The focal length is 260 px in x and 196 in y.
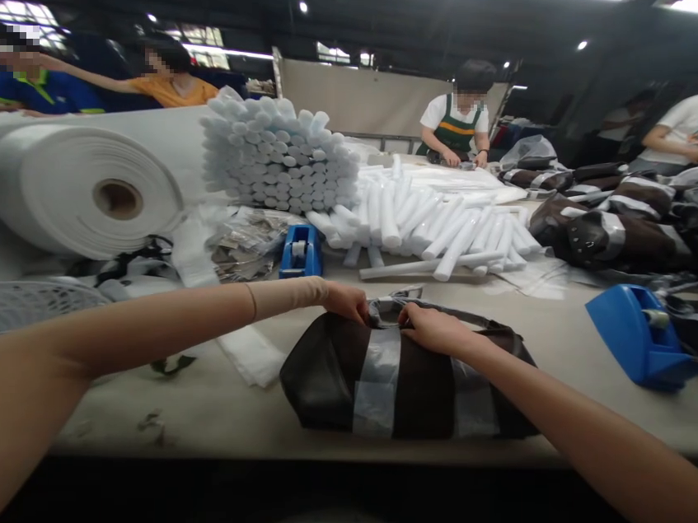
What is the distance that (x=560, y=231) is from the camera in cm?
60.6

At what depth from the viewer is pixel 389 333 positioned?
384 mm

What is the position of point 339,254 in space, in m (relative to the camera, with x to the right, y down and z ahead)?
(-0.018, -0.024, 0.639)

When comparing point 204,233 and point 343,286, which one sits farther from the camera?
point 204,233

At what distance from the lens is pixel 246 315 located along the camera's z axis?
28.9 cm

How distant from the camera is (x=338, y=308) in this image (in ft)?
1.24

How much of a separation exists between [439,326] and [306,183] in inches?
21.28

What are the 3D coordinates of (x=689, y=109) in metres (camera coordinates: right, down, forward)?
(2.062, -1.233, 1.269)

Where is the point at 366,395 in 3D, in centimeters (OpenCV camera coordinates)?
(2.3, 19.8, 30.2)

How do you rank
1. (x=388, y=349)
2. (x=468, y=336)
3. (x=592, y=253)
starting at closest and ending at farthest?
1. (x=468, y=336)
2. (x=388, y=349)
3. (x=592, y=253)

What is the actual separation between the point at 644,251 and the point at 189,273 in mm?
994

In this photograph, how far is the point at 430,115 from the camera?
1457mm

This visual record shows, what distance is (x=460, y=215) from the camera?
686 millimetres

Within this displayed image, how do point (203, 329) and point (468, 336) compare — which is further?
point (468, 336)

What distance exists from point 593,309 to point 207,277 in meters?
0.76

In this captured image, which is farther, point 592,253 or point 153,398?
point 592,253

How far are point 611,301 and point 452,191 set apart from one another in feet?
2.57

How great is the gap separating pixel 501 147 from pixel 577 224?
7921 mm

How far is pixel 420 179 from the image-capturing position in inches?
46.27

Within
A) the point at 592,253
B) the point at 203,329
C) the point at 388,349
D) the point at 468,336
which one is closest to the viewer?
the point at 203,329

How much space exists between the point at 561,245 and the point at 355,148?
44.46 inches

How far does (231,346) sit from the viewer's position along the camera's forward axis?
44.0 centimetres

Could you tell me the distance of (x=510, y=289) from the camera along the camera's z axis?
554mm
